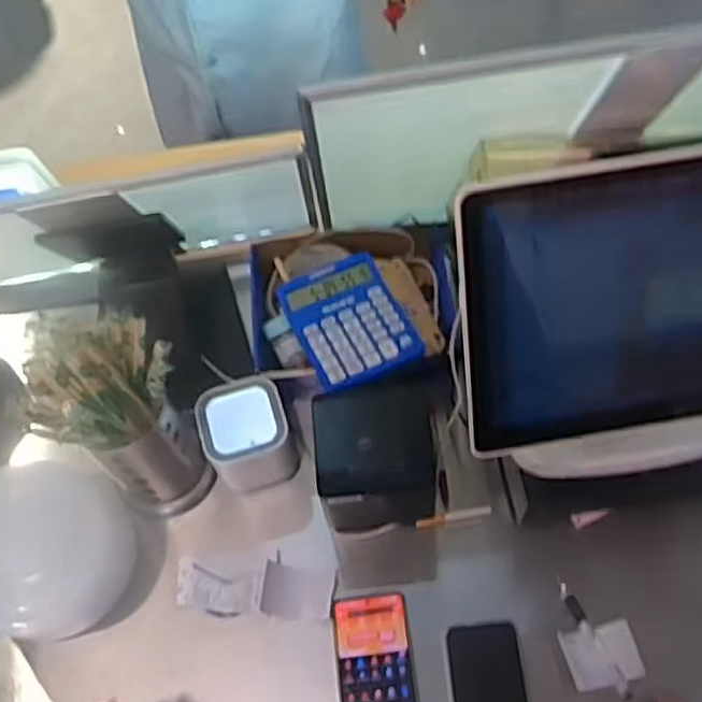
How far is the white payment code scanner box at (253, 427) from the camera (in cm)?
83.8
